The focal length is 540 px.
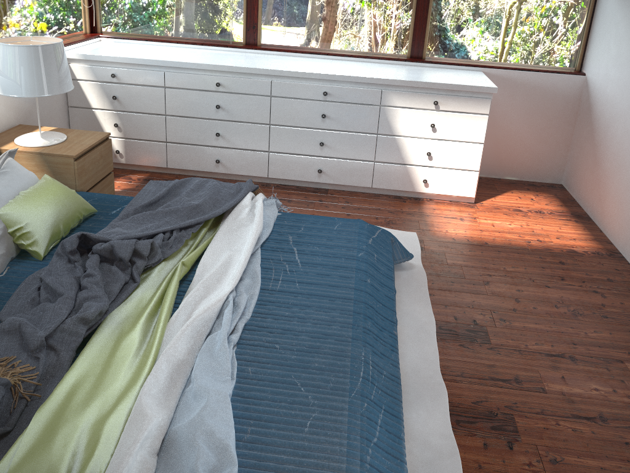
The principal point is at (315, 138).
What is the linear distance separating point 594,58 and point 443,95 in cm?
129

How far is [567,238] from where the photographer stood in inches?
138

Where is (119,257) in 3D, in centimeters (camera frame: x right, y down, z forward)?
(-77, 47, 212)

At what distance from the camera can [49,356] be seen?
1.72m

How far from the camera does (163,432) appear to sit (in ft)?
4.87

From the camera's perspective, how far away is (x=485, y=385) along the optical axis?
7.32ft

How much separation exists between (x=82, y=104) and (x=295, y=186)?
169 cm

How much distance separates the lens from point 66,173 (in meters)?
3.03

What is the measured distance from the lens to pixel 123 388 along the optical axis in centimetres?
160

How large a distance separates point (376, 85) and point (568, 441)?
2363mm

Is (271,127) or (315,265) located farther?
(271,127)

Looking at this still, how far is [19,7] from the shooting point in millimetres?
3592

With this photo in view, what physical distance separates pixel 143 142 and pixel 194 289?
2162 millimetres

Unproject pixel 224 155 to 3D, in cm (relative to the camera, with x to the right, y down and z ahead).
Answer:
(-68, 12, 400)

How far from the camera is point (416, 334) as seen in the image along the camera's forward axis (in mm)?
2486

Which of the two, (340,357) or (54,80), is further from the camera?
(54,80)

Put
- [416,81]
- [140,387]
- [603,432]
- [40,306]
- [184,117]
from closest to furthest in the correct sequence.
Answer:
1. [140,387]
2. [40,306]
3. [603,432]
4. [416,81]
5. [184,117]

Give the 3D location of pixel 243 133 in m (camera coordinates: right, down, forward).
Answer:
(-0.52, -0.04, 3.93)

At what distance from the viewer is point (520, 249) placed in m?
3.34

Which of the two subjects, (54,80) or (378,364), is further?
(54,80)

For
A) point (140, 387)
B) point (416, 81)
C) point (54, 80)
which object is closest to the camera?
point (140, 387)

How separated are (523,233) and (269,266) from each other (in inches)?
76.5

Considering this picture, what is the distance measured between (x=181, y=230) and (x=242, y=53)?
2100mm
